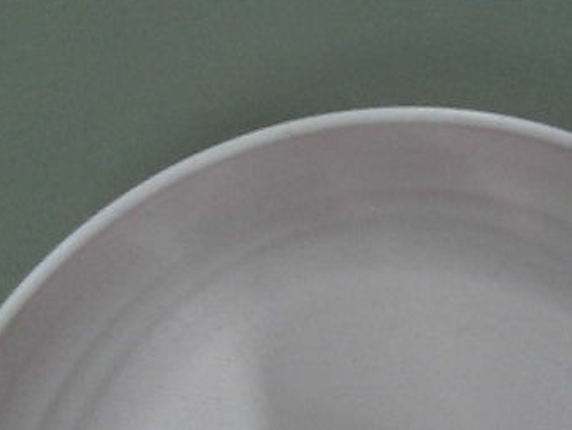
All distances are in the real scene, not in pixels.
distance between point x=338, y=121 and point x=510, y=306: 6 centimetres.
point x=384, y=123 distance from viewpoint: 16 centimetres.
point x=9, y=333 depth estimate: 16 centimetres.
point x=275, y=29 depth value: 19 centimetres.
